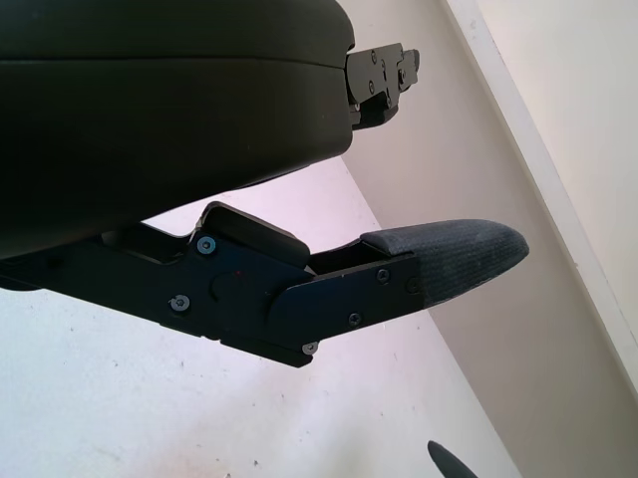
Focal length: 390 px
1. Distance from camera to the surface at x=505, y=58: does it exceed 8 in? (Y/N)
Y
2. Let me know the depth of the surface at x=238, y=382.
It's roughly 10.7 in from the lens.
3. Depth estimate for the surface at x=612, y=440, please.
Approximately 24.5 in.
